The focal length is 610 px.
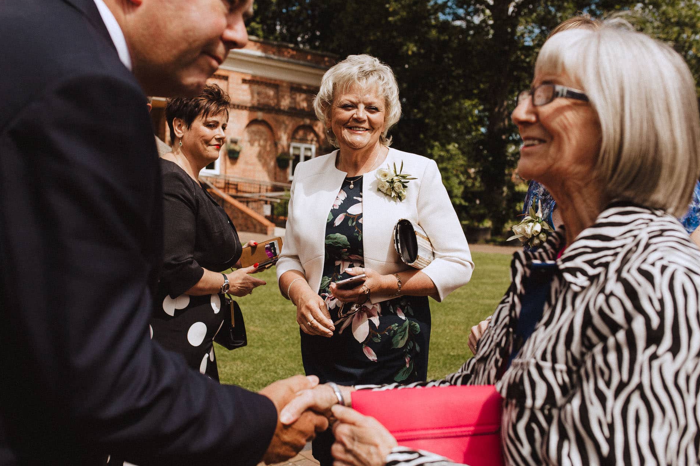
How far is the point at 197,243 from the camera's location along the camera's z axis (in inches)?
135

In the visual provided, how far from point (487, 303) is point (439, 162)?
1427cm

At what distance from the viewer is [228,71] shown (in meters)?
26.8

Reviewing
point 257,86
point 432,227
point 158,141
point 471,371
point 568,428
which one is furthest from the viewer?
point 257,86

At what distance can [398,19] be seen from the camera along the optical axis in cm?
2292

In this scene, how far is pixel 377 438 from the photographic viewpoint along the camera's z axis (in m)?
1.71

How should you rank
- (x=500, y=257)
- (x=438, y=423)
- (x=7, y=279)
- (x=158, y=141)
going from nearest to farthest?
(x=7, y=279)
(x=438, y=423)
(x=158, y=141)
(x=500, y=257)

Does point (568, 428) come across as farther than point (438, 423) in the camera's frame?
No

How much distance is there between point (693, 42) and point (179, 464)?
83.9 feet

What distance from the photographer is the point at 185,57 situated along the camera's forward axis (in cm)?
157

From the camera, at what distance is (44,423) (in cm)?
128

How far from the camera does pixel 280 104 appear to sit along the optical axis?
28229 mm

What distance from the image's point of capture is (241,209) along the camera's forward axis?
21849mm

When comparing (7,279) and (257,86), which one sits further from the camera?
(257,86)

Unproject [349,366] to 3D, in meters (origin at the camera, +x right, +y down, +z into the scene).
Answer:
(0.00, 0.70, 3.19)

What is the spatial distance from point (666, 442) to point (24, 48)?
1591 mm

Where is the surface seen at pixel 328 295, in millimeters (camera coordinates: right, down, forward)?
(-112, 333, 3222)

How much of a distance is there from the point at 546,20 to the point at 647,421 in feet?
78.8

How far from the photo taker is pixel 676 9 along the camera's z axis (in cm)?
2242

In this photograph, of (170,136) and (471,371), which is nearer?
(471,371)

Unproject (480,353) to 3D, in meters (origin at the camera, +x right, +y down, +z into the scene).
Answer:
(0.45, 0.41, 2.09)

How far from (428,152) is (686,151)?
23.8m

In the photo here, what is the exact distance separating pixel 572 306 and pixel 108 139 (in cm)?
115
